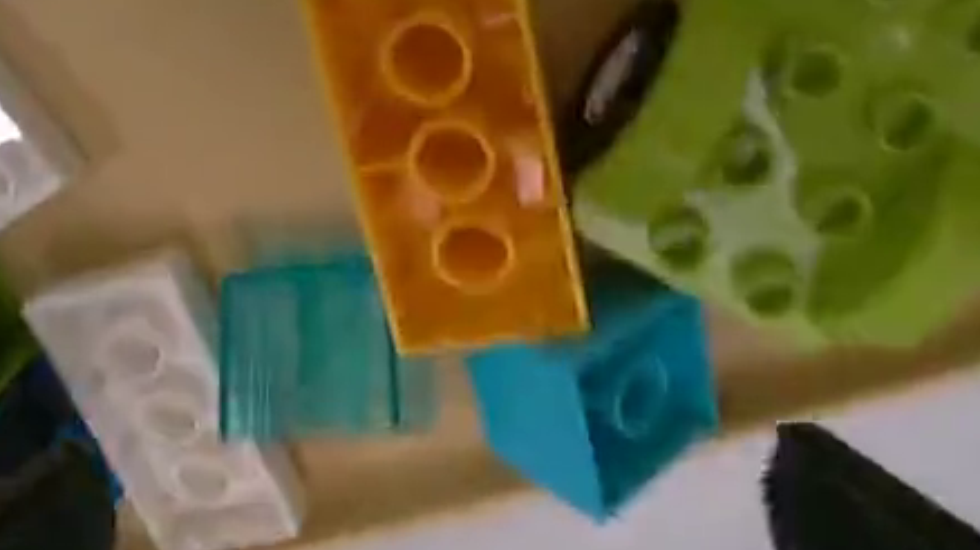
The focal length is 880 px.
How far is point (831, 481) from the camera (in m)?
0.080
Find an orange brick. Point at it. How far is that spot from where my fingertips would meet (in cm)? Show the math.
Where the fingertips would meet: pixel (442, 477), depth ≈ 9.5 cm
Orange brick: pixel (453, 153), depth ≈ 13.5 cm
Forward = object depth − fingertip depth = 13.5 − 9.5 = 4.0 cm
Right of the fingertips ≈ 0.2 cm
Down from the fingertips ≈ -3.6 cm
Total distance = √(forward² + right² + down²) = √(4.0² + 0.2² + (-3.6)²) = 5.4 cm
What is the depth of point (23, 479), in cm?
7.8
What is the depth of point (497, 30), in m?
0.126
